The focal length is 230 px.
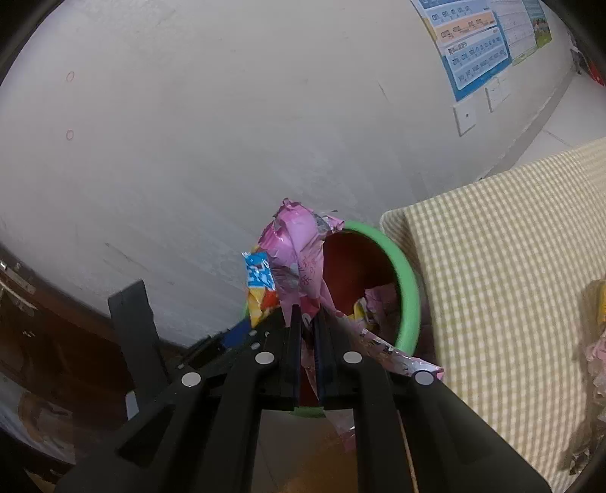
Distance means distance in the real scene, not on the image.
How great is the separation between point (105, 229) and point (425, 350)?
0.542 m

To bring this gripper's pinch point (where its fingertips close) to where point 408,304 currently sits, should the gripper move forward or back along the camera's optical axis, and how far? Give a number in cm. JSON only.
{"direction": "forward", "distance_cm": 6.4}

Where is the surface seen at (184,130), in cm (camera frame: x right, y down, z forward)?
(-18.3, -19.3, 28.6)

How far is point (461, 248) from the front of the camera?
21.2 cm

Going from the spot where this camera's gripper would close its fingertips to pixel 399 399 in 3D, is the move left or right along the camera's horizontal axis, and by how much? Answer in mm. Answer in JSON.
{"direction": "right", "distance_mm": 31}

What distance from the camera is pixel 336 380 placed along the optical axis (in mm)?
70

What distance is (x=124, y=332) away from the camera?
10.1cm

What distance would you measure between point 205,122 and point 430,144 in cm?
47.3

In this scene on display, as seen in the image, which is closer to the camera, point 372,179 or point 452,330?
point 452,330

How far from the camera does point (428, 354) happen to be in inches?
7.82

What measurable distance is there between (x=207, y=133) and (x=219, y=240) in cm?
21.0

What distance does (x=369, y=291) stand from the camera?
0.358 meters

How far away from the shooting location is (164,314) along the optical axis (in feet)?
1.688

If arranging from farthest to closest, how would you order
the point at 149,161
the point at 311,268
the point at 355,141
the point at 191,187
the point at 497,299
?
the point at 355,141 → the point at 191,187 → the point at 149,161 → the point at 497,299 → the point at 311,268

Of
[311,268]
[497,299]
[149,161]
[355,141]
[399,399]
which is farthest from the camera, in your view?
[355,141]

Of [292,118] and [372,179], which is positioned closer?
[292,118]

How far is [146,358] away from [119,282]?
0.453m

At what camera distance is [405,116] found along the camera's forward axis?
381 millimetres

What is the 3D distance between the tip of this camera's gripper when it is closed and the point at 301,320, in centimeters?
2.5

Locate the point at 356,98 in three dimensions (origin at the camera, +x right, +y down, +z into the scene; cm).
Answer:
(9.4, -27.8, 33.5)

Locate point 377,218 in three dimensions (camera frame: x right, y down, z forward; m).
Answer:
(0.178, -0.090, 0.539)

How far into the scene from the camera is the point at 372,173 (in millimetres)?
452

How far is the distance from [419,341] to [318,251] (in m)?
0.169

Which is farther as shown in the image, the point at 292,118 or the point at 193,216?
the point at 193,216

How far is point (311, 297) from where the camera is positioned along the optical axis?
0.115 meters

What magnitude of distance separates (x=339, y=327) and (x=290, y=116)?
0.347m

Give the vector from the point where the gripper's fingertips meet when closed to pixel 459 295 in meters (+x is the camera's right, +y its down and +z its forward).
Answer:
(0.155, 0.003, 0.064)
